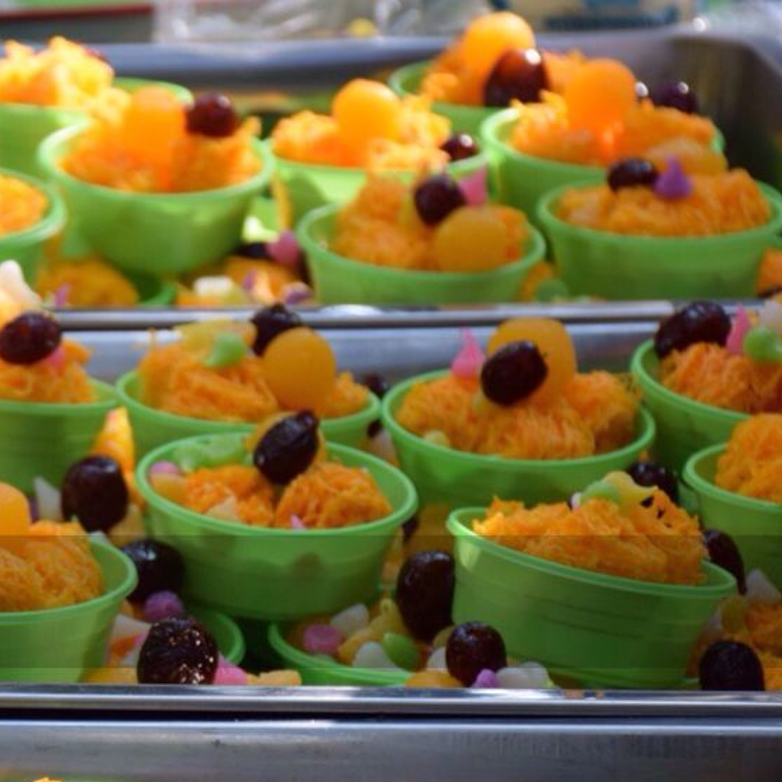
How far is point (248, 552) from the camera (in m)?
1.237
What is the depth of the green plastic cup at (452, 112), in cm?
148.3
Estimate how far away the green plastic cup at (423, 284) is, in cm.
137.2
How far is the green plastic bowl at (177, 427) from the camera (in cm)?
128.5
